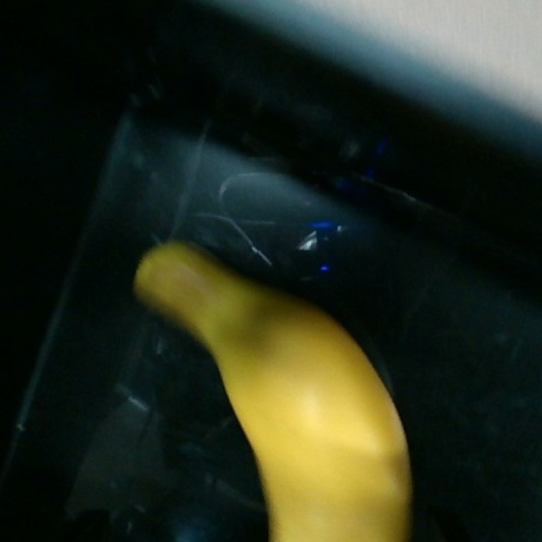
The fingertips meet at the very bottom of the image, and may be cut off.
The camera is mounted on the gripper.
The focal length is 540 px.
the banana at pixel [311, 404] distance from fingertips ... 67 mm
